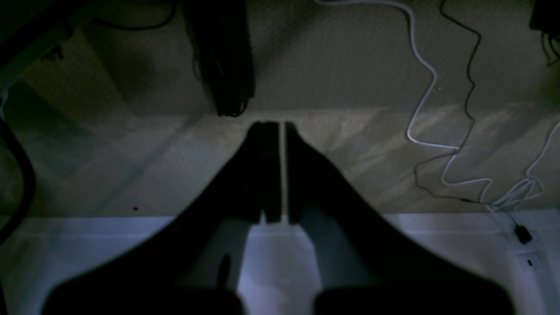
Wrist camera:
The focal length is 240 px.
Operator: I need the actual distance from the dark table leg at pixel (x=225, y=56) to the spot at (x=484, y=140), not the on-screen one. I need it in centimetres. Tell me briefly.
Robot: approx 88.0 cm
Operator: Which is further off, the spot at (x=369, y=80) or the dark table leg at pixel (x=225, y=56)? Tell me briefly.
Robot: The spot at (x=369, y=80) is the more distant one.
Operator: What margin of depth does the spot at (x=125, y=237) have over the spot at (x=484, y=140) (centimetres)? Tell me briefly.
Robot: Something like 34.9 cm.
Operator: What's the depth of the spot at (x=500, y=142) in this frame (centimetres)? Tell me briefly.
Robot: I'd say 81.5 cm.
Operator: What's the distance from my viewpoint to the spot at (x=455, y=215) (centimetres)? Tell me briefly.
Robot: That's 117.6 cm.
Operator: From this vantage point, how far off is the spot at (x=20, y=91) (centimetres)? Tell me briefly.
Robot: Estimated at 64.7 cm.
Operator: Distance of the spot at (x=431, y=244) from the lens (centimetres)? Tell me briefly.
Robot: The camera is 113.3 cm from the spot at (x=431, y=244).
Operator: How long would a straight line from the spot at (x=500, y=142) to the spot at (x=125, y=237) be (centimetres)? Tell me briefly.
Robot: Straight line: 160.8 cm.
